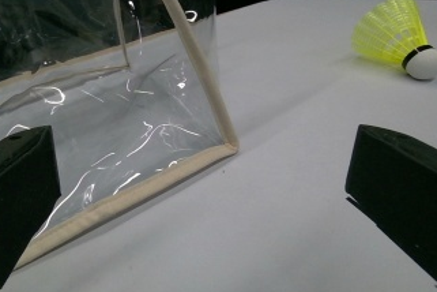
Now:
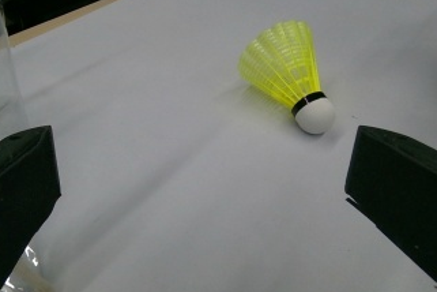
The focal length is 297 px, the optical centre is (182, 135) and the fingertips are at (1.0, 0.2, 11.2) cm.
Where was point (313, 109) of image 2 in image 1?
[424, 56]
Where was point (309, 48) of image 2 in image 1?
[417, 15]
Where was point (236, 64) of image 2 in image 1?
[350, 34]
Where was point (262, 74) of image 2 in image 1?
[375, 37]
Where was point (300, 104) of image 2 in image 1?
[411, 54]
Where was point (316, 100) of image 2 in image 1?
[426, 49]
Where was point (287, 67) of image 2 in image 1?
[400, 28]
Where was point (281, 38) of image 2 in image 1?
[394, 8]
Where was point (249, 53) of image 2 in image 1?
[364, 23]
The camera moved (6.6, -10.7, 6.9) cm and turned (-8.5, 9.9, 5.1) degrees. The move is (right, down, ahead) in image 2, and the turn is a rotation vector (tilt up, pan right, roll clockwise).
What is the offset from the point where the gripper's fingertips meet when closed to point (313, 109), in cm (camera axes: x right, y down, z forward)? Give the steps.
Match in image 1: (424, 56)
Lens distortion: small
Corrected for the turn = (424, 56) rotated by (8.5, -9.9, -5.1) degrees = (349, 0)
Disparity in y = 0 - 109 = -109 px
Pixels from centre = 0 - 135 = -135 px
Depth = (focal length × move down - pixels from centre × move ahead) / disparity = (297 × (-10.7) - (-135) × 6.9) / (-109) = (-3177.9 - (-931.5)) / (-109) = -2246.4 / (-109) = 20.6 cm
Right of the camera = (x - centre x) × depth / focal length = (313 - 182) × 20.6 / 297 = 9.1 cm
Down from the camera = (y - centre y) × depth / focal length = (109 - 135) × 20.6 / 297 = -1.8 cm
From the fingertips = (right, down, depth) - fingertips = (9.1, -1.8, 20.6) - (1.0, 0.2, 11.2) = (8.1, -2.0, 9.4) cm
Between the fingers? no
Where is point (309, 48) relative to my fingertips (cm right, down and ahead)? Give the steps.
Match in image 1: (417, 15)
Lens distortion: small
Corrected for the turn = (417, 15) rotated by (8.5, -9.9, -5.1) degrees = (344, -41)
Disparity in y = -41 - 48 = -89 px
Pixels from centre = -41 - 135 = -176 px
Depth = (focal length × move down - pixels from centre × move ahead) / disparity = (297 × (-10.7) - (-176) × 6.9) / (-89) = (-3177.9 - (-1214.4)) / (-89) = -1963.5 / (-89) = 22.1 cm
Right of the camera = (x - centre x) × depth / focal length = (309 - 182) × 22.1 / 297 = 9.5 cm
Down from the camera = (y - centre y) × depth / focal length = (48 - 135) × 22.1 / 297 = -6.5 cm
From the fingertips = (right, down, depth) - fingertips = (9.5, -6.5, 22.1) - (1.0, 0.2, 11.2) = (8.5, -6.7, 10.9) cm
Between the fingers? no
